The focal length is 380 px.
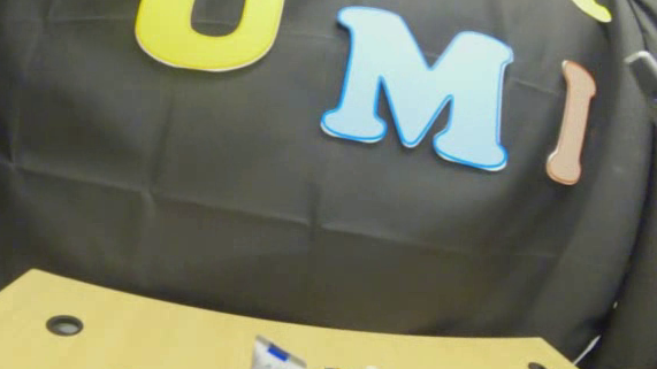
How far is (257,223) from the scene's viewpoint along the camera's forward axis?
0.735m

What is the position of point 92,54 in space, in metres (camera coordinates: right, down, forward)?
(-0.481, -0.338, 0.631)

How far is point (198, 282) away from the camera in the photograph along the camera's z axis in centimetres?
71.6

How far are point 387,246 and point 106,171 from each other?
618 mm

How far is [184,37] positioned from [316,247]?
57.7cm

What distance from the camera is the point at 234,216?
725mm

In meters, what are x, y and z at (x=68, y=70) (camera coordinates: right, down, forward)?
(-0.538, -0.303, 0.620)

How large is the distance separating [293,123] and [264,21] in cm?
26.5

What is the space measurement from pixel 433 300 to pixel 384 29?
0.691m

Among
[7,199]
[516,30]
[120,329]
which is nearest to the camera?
[120,329]

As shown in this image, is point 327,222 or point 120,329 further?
point 327,222

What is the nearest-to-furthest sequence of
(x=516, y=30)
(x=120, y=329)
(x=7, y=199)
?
(x=120, y=329), (x=7, y=199), (x=516, y=30)

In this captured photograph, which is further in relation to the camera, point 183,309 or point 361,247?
point 361,247

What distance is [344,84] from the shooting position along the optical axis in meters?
0.754

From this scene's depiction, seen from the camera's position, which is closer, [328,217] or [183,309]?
[183,309]

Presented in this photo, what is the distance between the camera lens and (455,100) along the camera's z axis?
2.523 feet

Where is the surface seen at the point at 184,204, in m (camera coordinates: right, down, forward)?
(-0.288, 0.043, 0.702)

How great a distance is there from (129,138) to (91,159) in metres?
0.099

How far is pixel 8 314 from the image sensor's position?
14.44 inches

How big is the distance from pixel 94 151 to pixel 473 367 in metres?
0.923

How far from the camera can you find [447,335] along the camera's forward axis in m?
0.820

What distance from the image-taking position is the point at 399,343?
2.229 ft

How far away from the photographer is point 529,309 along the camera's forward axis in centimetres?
87.2
